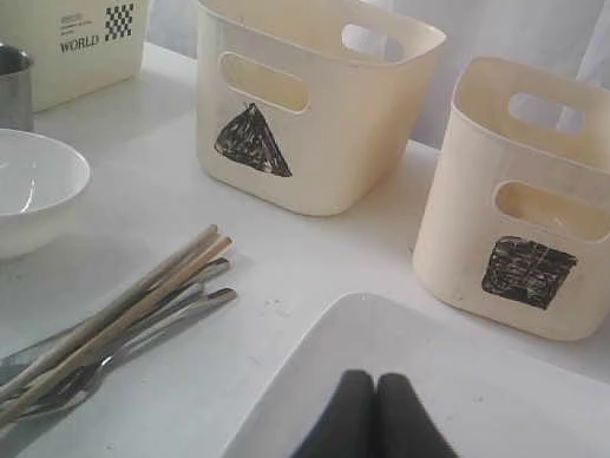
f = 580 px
Operator: Tell me how much farther the gripper must advance to line up with the large white plate at [583, 457]. I need it in millimetres. Number only.
Robot: 193
Operator: Tell me how much farther the gripper must advance to line up with the dark triangle at [244, 142]. I need it in millimetres. Number only.
Robot: 398
Operator: Up or down relative to the camera picture to get the arm pointing at the large white plate at [583, 457]?
Robot: down
